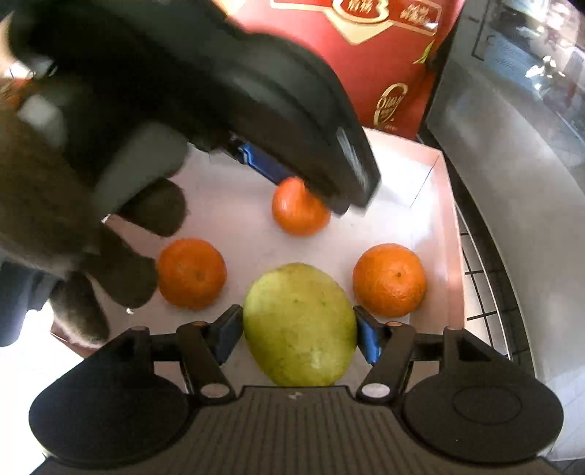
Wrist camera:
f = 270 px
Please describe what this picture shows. A dark gripper is positioned over a light-coloured box containing round orange fruits and a yellowish-green fruit, with a red printed item behind the box and a grey metallic surface to the right.
Check the photo: how much farther is the point near (384,55) than the green oval fruit near (300,325)? Report lengths in cm. 4.7 cm.
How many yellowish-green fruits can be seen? There is one yellowish-green fruit.
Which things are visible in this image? Visible are a dark gripper, small orange fruits, a yellowish-green fruit, a light-coloured box, a red printed item and a metallic surface.
